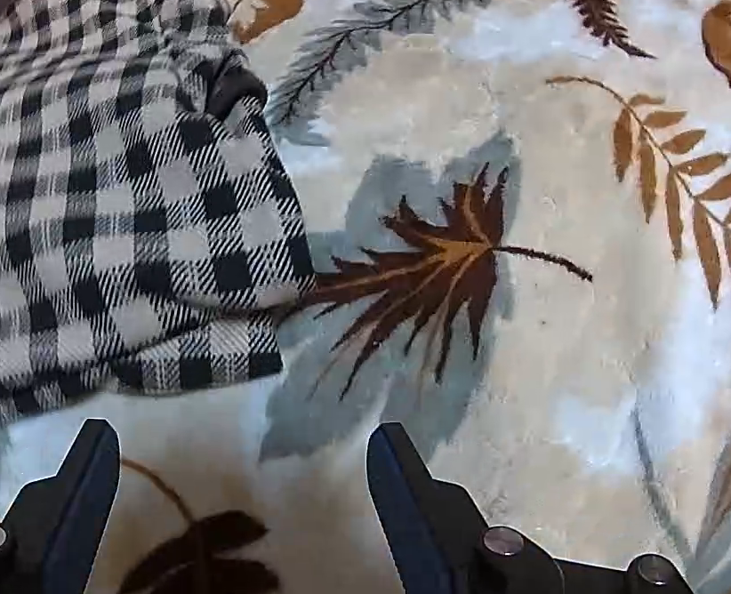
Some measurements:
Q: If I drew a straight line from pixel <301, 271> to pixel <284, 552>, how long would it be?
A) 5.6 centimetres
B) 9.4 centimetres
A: B) 9.4 centimetres
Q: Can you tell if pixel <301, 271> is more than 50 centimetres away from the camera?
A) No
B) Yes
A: A) No
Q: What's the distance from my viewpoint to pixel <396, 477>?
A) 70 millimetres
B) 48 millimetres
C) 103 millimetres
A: C) 103 millimetres
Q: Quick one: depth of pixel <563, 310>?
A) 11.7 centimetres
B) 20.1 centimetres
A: B) 20.1 centimetres
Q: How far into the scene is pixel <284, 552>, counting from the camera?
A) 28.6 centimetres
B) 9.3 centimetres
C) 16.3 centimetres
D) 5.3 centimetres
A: C) 16.3 centimetres
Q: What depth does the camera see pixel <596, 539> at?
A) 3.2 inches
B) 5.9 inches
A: B) 5.9 inches
